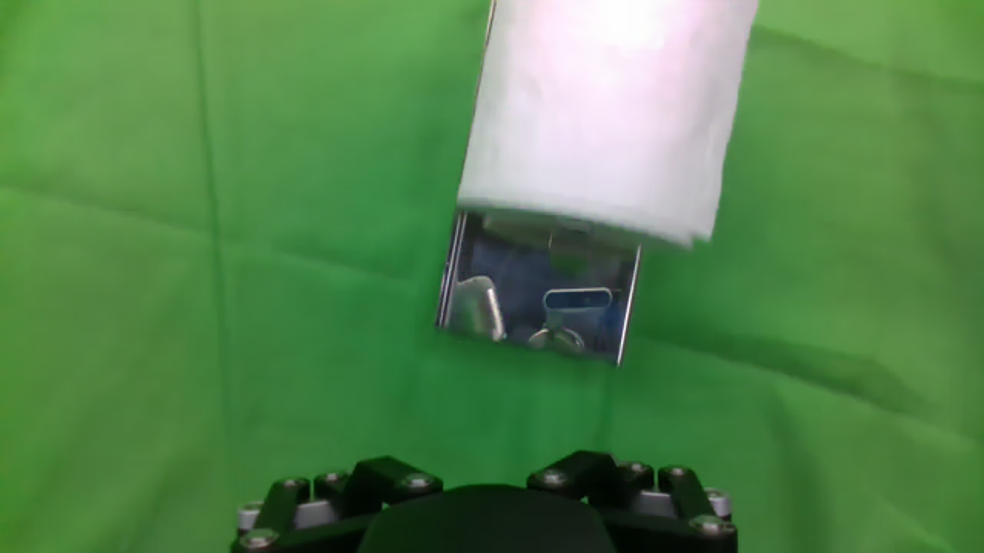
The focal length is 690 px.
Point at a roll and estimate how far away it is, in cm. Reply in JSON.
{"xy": [608, 108], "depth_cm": 25.7}
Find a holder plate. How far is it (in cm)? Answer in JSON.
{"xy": [538, 300], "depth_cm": 35.8}
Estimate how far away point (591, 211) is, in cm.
25.3
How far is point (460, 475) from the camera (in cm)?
36.0
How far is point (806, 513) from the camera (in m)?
0.36
